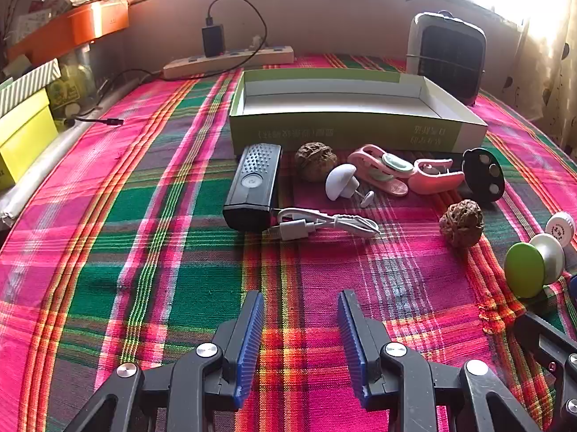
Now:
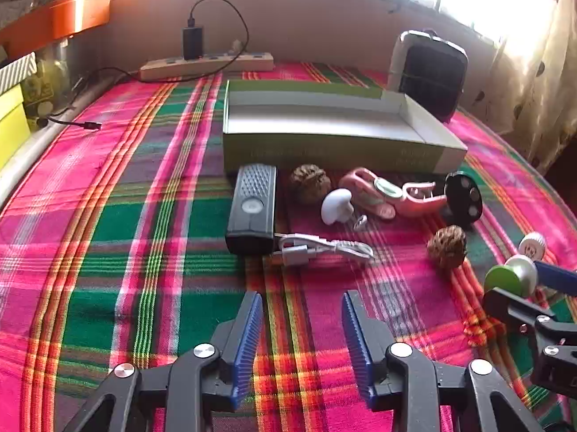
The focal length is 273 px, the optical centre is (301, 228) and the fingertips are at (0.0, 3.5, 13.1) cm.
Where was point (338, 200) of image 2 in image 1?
[342, 174]
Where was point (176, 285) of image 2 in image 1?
[175, 259]
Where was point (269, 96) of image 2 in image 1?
[285, 83]
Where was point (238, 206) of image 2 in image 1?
[238, 182]
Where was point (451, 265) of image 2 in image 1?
[465, 242]
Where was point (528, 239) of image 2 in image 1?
[556, 219]
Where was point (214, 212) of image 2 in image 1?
[221, 191]
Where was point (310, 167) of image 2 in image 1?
[315, 144]
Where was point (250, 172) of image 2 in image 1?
[254, 151]
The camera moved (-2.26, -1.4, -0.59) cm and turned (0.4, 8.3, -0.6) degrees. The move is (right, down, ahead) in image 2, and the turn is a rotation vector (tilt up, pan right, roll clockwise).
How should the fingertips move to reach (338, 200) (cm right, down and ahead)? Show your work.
Match in image 1: (342, 174)
Lens distortion: small
With the camera's turn undone = (342, 174) rotated by (-0.4, -8.3, 0.6) degrees = (303, 177)
Parallax in x = 303 - 338 = -35 px
Pixels from centre = 303 - 301 = 2 px
Depth = (focal length * move right - pixels from centre * move ahead) / parallax = (273 * (-2.26) - 2 * (-0.59)) / (-35) = (-616.98 - (-1.18)) / (-35) = -615.8 / (-35) = 17.6 cm
Right of the camera = (x - centre x) * depth / focal length = (338 - 301) * 17.6 / 273 = 2.4 cm
Down from the camera = (y - centre y) * depth / focal length = (200 - 228) * 17.6 / 273 = -1.8 cm
Offset = (right, down, depth) - fingertips = (2.4, -1.8, 17.6) - (0.0, 3.5, 13.1) = (2.4, -5.3, 4.5) cm
Would the fingertips close on that exact spot? no
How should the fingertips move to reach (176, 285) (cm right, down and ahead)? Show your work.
Match in image 1: (175, 259)
Lens distortion: large, but it mostly cancels out here
With the camera's turn undone = (175, 259) rotated by (-0.4, -8.3, 0.6) degrees = (123, 262)
Parallax in x = 123 - 176 = -53 px
Pixels from centre = 123 - 301 = -178 px
Depth = (focal length * move right - pixels from centre * move ahead) / parallax = (273 * (-2.26) - (-178) * (-0.59)) / (-53) = (-616.98 - 105.02) / (-53) = -722 / (-53) = 13.6 cm
Right of the camera ≈ -6.8 cm
Down from the camera ≈ 3.1 cm
Offset = (right, down, depth) - fingertips = (-6.8, 3.1, 13.6) - (0.0, 3.5, 13.1) = (-6.8, -0.4, 0.5) cm
Would the fingertips close on that exact spot? no
